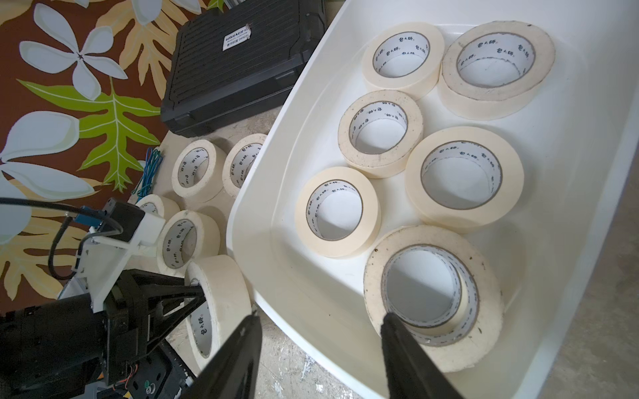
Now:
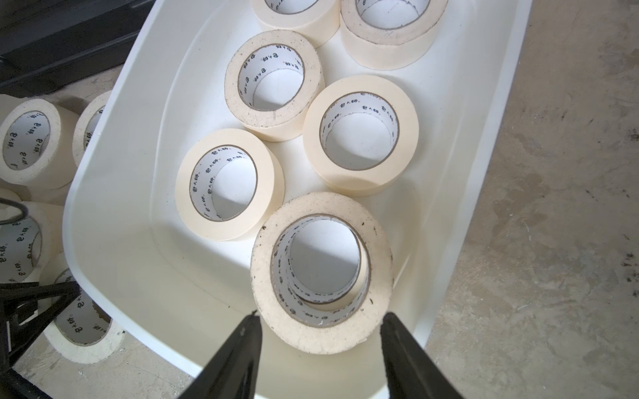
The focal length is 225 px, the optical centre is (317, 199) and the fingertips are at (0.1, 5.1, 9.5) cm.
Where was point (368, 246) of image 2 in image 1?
[476, 279]
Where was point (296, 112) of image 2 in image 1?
[399, 156]
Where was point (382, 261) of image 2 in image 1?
[491, 295]
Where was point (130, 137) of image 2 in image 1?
[270, 170]
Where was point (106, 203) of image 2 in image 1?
[250, 217]
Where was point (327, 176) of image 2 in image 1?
[428, 212]
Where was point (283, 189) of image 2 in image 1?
[380, 220]
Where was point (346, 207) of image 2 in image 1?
[454, 242]
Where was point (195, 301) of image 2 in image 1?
[305, 304]
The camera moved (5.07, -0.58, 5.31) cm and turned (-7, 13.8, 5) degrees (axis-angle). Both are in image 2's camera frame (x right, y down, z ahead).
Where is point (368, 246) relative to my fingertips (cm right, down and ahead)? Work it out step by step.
In image 1: (476, 279)
Lens distortion: small
Corrected for the turn = (476, 279) rotated by (7, -13.8, -5) degrees = (406, 232)
Disparity in x = 406 - 368 = 38 px
Pixels from centre = 406 - 317 = 89 px
Depth = (focal length × move right - pixels from centre × move ahead) / disparity = (225 × 5.07 - 89 × 5.31) / 38 = (1140.75 - 472.59) / 38 = 668.16 / 38 = 17.6 cm
Right of the camera ≈ 3.9 cm
Down from the camera ≈ 3.5 cm
From the fingertips = (right, down, depth) - fingertips = (3.9, 3.5, 17.6) - (0.1, 5.1, 9.5) = (3.8, -1.6, 8.1) cm
Would the fingertips close on that exact spot? no
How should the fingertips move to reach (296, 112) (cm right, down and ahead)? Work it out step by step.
In image 1: (399, 156)
Lens distortion: small
Corrected for the turn = (399, 156) rotated by (7, -13.8, -5) degrees = (338, 125)
Disparity in x = 338 - 296 = 42 px
Pixels from centre = 338 - 317 = 21 px
Depth = (focal length × move right - pixels from centre × move ahead) / disparity = (225 × 5.07 - 21 × 5.31) / 42 = (1140.75 - 111.51) / 42 = 1029.24 / 42 = 24.5 cm
Right of the camera ≈ -2.4 cm
Down from the camera ≈ -8.9 cm
From the fingertips = (right, down, depth) - fingertips = (-2.4, -8.9, 24.5) - (0.1, 5.1, 9.5) = (-2.5, -14.0, 15.0) cm
Would the fingertips close on that exact spot? no
